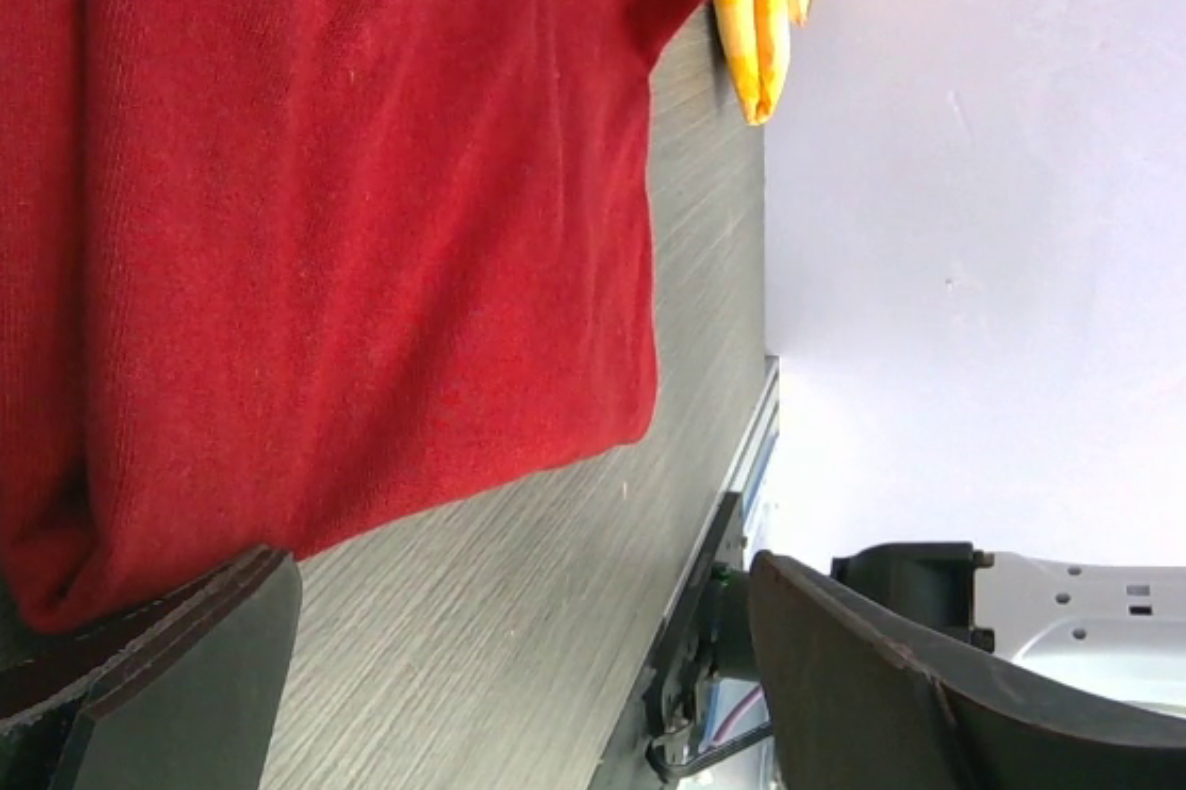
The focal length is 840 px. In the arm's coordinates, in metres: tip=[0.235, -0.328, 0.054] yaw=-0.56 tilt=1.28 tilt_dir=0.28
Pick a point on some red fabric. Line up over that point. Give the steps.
Red fabric: at (297, 220)
Going straight down, the gripper lands at: (319, 552)
Error right in the picture ≈ -0.021 m
Error up in the picture ≈ 0.060 m
Picture right, in the arm's axes = (cos(yaw), sin(yaw)) = (cos(-0.56), sin(-0.56)) = (0.847, -0.531)
Picture up, in the arm's axes = (-sin(yaw), cos(yaw)) = (0.531, 0.847)
Move = error right · picture right + error up · picture up = -0.021 · (0.847, -0.531) + 0.060 · (0.531, 0.847) = (0.014, 0.062) m
Goal = tip + move = (0.235, -0.328) + (0.014, 0.062) = (0.249, -0.266) m
Length of the move = √(0.014² + 0.062²) = 0.064 m
Lined up already (within 0.02 m)? 0.064 ≥ 0.02, so no
